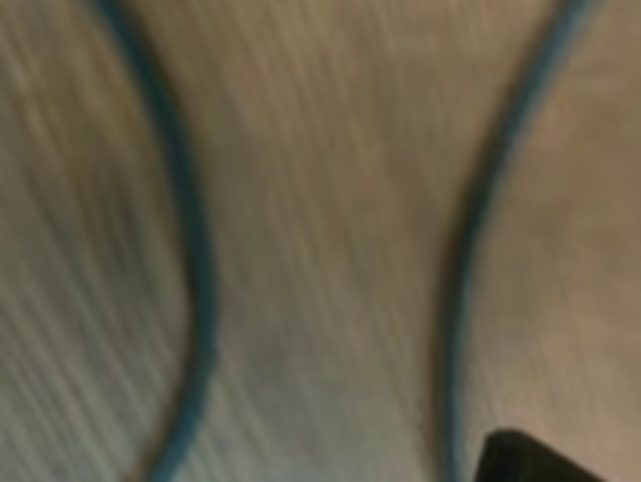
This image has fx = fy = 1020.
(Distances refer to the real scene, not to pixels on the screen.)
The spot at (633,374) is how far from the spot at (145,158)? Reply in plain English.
From the spot at (145,158) to the spot at (633,374) it is 102 millimetres.

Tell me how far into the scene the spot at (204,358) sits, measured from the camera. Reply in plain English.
The image puts the spot at (204,358) at a depth of 178 millimetres.

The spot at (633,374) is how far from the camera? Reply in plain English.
The spot at (633,374) appears at a camera distance of 208 millimetres.

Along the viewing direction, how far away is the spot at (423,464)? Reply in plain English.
The scene depth at the spot at (423,464) is 202 millimetres.

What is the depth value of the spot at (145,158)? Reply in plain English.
From the lens, the spot at (145,158) is about 160 millimetres away.

